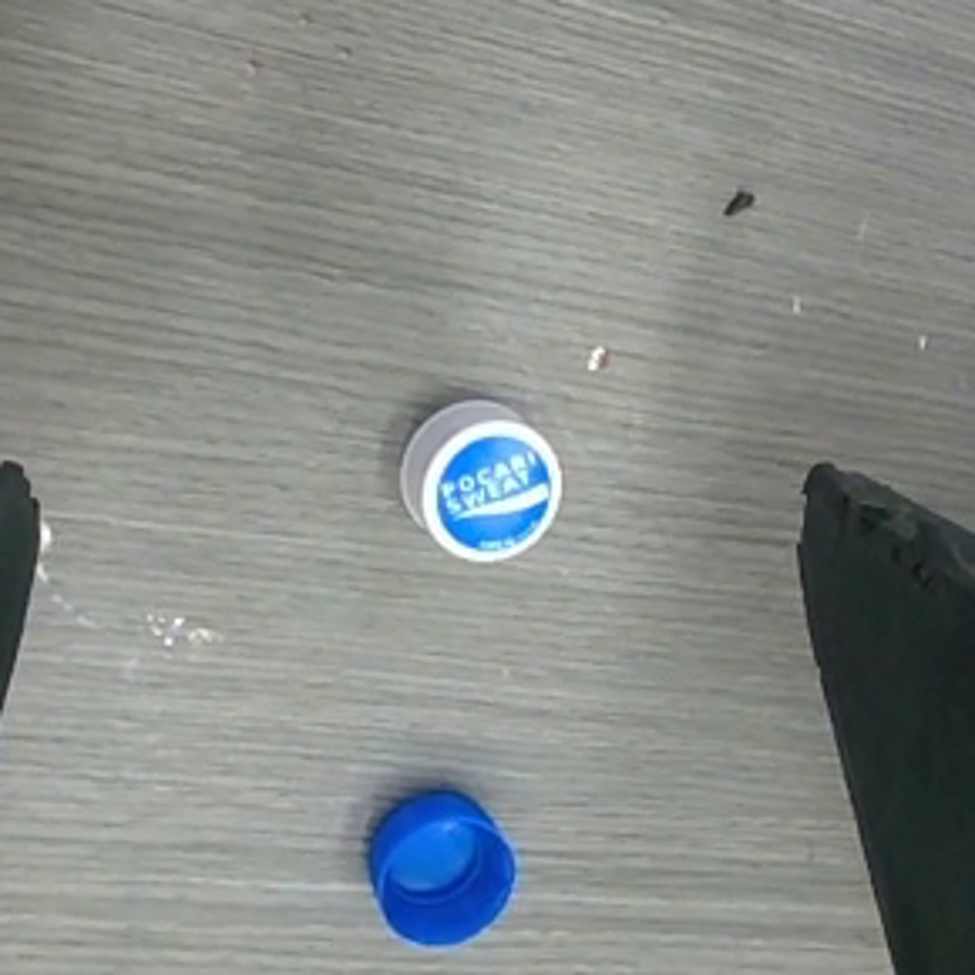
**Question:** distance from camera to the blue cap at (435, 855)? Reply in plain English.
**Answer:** Along the camera's viewing axis, the blue cap at (435, 855) is 28.6 cm out.

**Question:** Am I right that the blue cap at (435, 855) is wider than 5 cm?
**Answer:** no

